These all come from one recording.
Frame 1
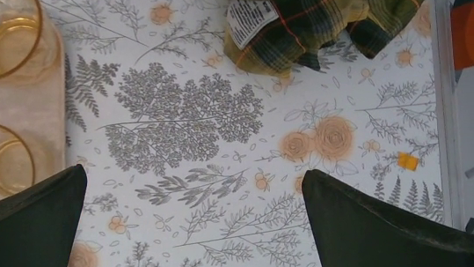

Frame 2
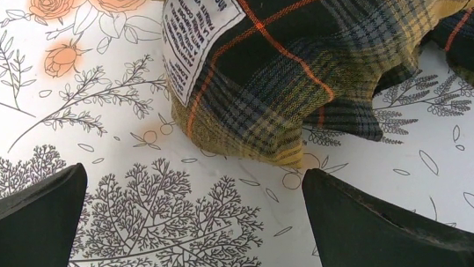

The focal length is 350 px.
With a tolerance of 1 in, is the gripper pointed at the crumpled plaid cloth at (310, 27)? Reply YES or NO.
NO
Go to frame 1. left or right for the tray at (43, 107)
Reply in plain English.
Relative to the gripper, the tray at (43, 107) is on the left.
